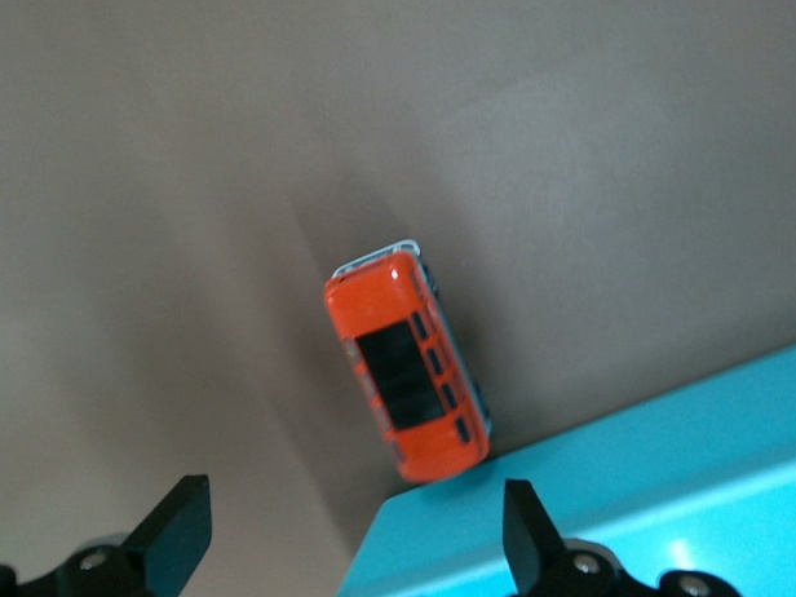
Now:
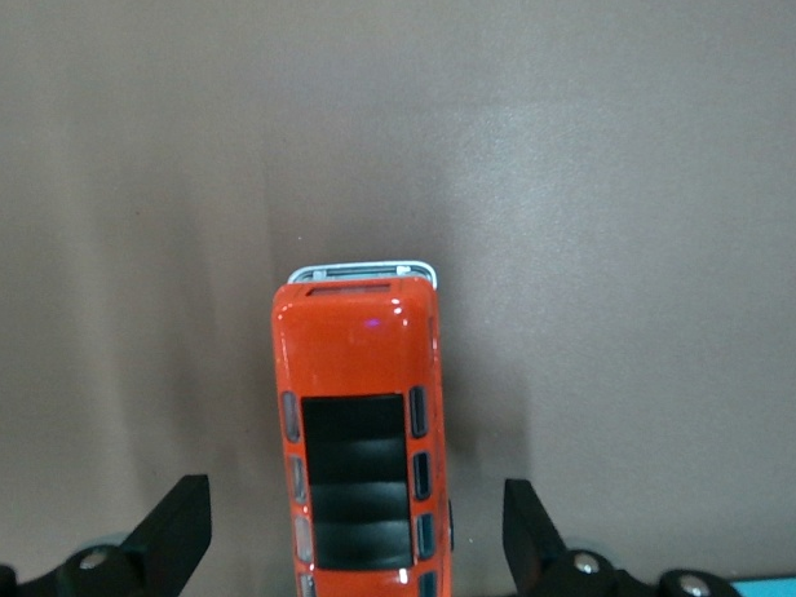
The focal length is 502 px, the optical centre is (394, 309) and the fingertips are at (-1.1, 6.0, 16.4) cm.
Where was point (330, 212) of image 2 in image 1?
[344, 228]
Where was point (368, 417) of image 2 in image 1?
[392, 337]
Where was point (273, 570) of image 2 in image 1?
[385, 464]
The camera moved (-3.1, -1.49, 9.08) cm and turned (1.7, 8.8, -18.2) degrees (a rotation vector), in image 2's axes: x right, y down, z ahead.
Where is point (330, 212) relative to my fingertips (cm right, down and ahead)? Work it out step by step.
Same point in image 1: (344, 228)
Lens distortion: small
Corrected for the turn = (344, 228) rotated by (-1.7, -8.8, 18.2) degrees = (292, 217)
Parallax in x = 292 - 330 = -38 px
Pixels from centre = 292 - 394 = -102 px
Depth = (focal length * move right - pixels from centre * move ahead) / parallax = (502 * (-3.1) - (-102) * 9.08) / (-38) = (-1556.2 - (-926.16)) / (-38) = -630.04 / (-38) = 16.6 cm
Right of the camera = (x - centre x) * depth / focal length = (330 - 394) * 16.6 / 502 = -2.1 cm
Down from the camera = (y - centre y) * depth / focal length = (212 - 309) * 16.6 / 502 = -3.2 cm
Offset = (right, down, depth) - fingertips = (-2.1, -3.2, 16.6) - (-1.1, 6.0, 16.4) = (-1.0, -9.2, 0.2) cm
If I closed now, would that point be between the fingertips? no
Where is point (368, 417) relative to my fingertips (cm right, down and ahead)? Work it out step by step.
Same point in image 1: (392, 337)
Lens distortion: small
Corrected for the turn = (392, 337) rotated by (-1.7, -8.8, 18.2) degrees = (304, 338)
Parallax in y = 338 - 417 = -79 px
Pixels from centre = 338 - 309 = 29 px
Depth = (focal length * move down - pixels from centre * move ahead) / parallax = (502 * (-1.49) - 29 * 9.08) / (-79) = (-747.98 - 263.32) / (-79) = -1011.3 / (-79) = 12.8 cm
Right of the camera = (x - centre x) * depth / focal length = (368 - 394) * 12.8 / 502 = -0.7 cm
Down from the camera = (y - centre y) * depth / focal length = (417 - 309) * 12.8 / 502 = 2.8 cm
Offset = (right, down, depth) - fingertips = (-0.7, 2.8, 12.8) - (-1.1, 6.0, 16.4) = (0.4, -3.2, -3.6) cm
If I closed now, would that point be between the fingertips? no
